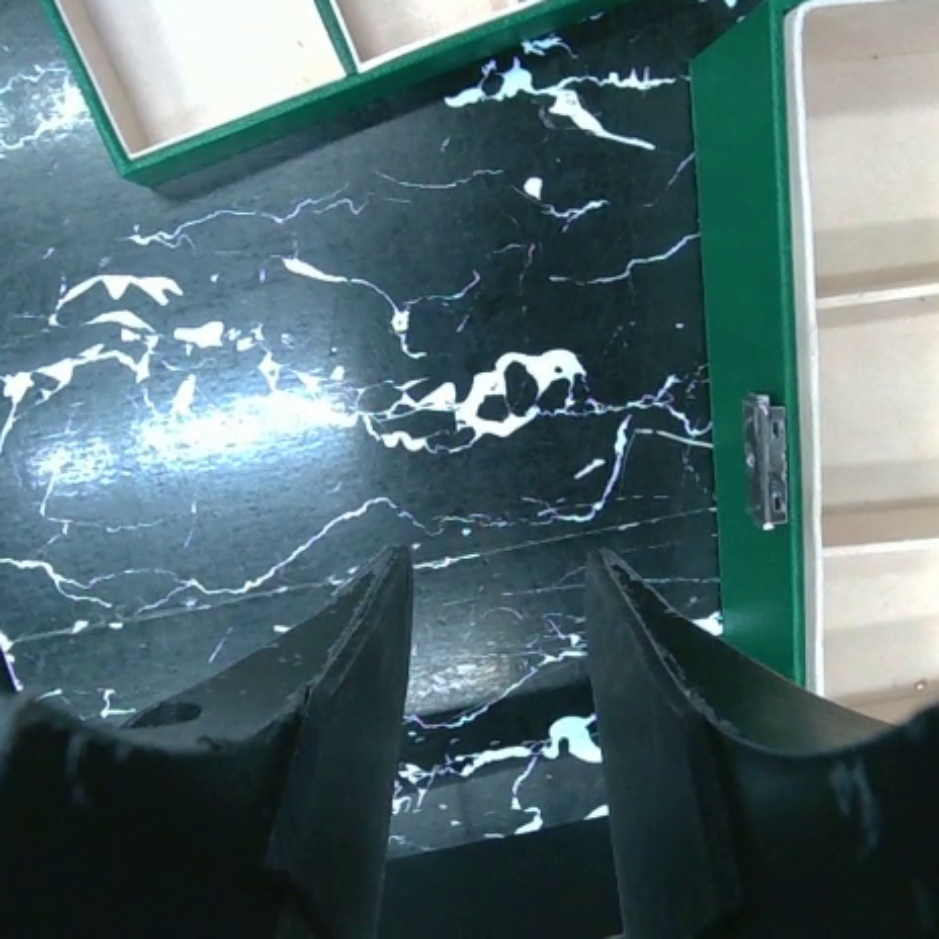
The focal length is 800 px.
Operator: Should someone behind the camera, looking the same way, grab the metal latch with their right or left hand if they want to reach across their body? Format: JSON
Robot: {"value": "left"}
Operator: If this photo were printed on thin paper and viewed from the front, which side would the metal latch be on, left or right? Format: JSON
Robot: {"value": "right"}
